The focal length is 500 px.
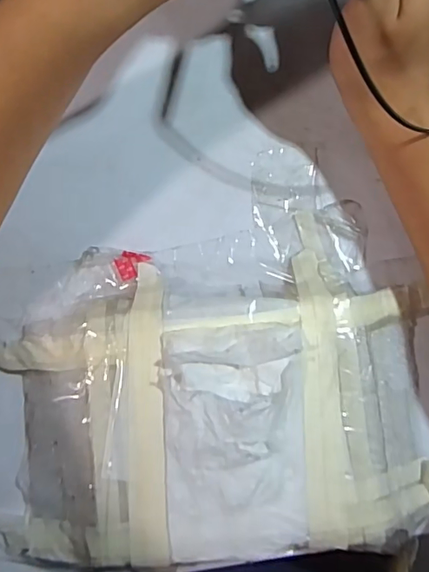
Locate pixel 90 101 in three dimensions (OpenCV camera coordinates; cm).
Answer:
(-8.3, -12.4, 32.6)

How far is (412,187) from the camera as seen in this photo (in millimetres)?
286

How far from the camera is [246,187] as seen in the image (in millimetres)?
331

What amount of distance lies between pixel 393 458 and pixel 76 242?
0.23 meters

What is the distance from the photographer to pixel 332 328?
0.30 metres

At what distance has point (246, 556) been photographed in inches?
11.49

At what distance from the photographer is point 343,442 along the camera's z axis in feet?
0.97

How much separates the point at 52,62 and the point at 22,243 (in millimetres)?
141

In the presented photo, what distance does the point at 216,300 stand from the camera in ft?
0.99

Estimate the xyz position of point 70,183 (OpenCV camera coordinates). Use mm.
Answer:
(-95, -68, 324)

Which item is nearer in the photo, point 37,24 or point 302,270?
point 37,24

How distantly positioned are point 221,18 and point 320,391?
0.25 metres

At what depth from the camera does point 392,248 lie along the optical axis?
33.4 centimetres

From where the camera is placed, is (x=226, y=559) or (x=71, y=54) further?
(x=226, y=559)

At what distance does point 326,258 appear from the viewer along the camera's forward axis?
1.080ft

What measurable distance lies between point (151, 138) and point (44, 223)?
0.09 m

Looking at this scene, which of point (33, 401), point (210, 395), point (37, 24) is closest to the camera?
point (37, 24)

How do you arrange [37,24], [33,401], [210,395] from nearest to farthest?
[37,24] < [210,395] < [33,401]

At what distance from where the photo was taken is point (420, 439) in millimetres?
327

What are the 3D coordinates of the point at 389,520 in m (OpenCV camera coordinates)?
(0.099, 0.131, 0.304)

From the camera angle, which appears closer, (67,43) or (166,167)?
(67,43)

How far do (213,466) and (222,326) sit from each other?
74 millimetres

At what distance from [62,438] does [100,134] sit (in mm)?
190
